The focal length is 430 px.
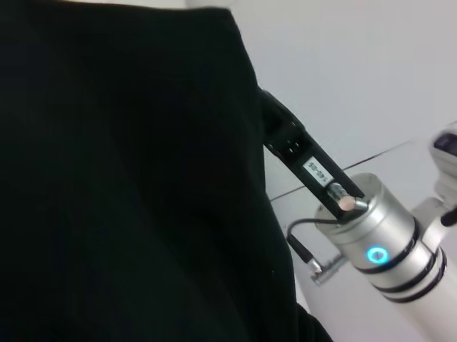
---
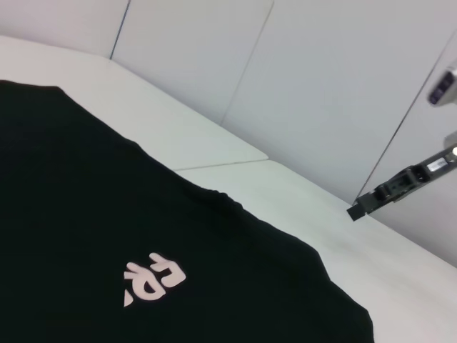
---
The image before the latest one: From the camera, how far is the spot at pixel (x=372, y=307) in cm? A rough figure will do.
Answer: About 70 centimeters from the camera.
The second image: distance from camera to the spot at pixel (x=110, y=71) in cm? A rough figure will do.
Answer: Looks like 109 centimeters.
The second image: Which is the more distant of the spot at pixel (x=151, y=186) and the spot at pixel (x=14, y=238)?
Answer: It's the spot at pixel (x=151, y=186).
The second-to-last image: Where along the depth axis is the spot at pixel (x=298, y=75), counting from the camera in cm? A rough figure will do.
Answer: Its depth is about 75 centimeters.
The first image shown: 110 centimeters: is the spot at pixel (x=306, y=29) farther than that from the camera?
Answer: No.
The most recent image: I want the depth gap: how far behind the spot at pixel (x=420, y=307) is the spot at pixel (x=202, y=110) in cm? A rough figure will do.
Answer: By about 49 centimeters.
